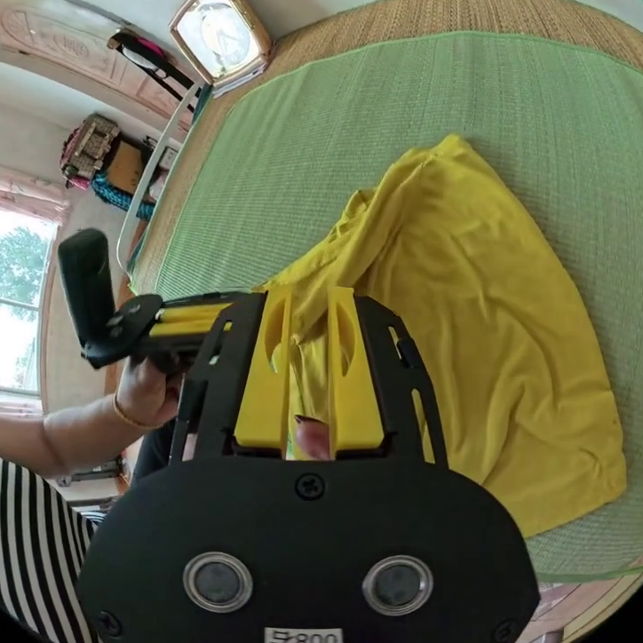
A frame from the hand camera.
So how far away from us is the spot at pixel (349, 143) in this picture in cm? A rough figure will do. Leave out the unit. 28
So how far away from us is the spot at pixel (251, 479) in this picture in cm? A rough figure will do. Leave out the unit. 5
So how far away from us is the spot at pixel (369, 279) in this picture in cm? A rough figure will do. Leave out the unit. 24
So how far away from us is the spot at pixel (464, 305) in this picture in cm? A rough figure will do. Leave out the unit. 19
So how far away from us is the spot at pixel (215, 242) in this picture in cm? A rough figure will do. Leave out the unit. 42
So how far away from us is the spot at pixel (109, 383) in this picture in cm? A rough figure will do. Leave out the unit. 233
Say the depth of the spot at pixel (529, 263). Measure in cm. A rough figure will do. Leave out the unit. 16
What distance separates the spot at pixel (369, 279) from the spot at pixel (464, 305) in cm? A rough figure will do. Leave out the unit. 9
